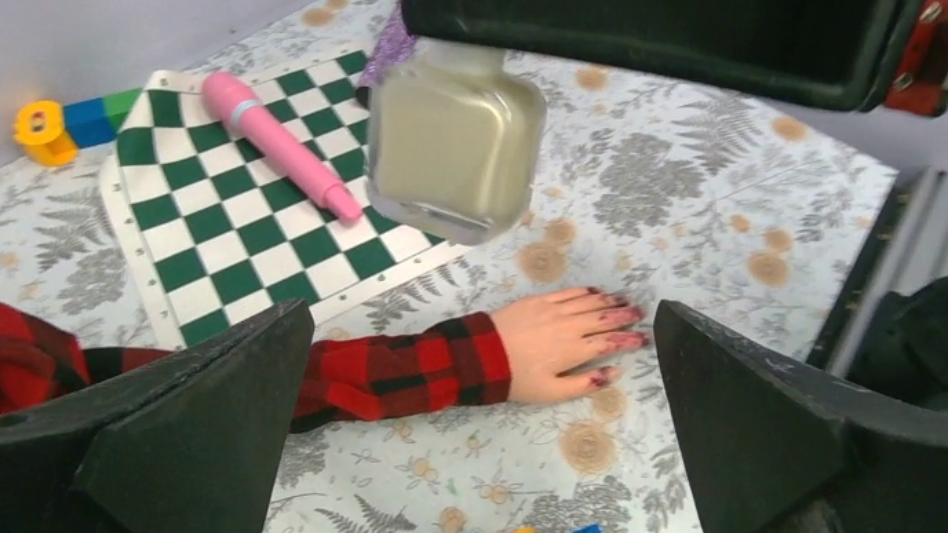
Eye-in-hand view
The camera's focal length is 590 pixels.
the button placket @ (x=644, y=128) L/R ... No button placket in view
